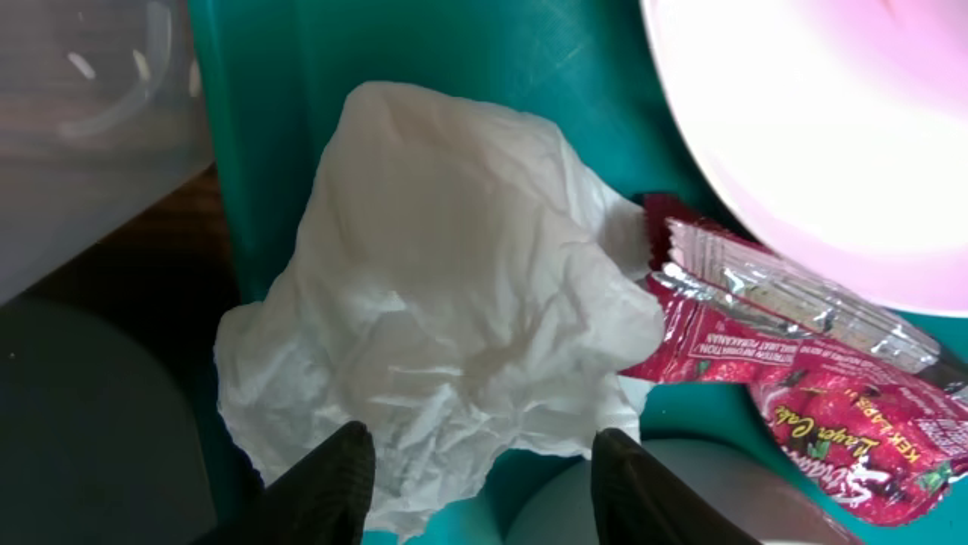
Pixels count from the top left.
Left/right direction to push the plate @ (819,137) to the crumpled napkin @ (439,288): left.
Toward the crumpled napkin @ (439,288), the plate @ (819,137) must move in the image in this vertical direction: down.
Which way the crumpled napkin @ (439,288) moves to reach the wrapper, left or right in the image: right.
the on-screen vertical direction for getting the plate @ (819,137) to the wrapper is down
